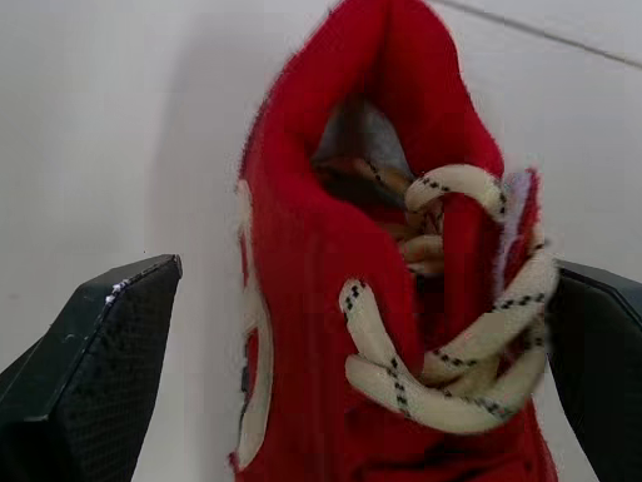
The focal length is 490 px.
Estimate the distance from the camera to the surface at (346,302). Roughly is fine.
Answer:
3 inches
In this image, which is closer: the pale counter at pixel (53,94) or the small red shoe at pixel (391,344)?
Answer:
The small red shoe
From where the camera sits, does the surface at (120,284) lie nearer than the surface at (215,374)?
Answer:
Yes
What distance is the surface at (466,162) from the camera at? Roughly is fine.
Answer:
4 inches
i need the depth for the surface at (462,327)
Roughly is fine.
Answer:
3 inches
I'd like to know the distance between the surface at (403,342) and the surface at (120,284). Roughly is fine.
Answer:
2 inches
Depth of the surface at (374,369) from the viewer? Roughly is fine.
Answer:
3 inches
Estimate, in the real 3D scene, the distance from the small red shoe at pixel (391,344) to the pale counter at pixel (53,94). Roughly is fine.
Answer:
4 inches
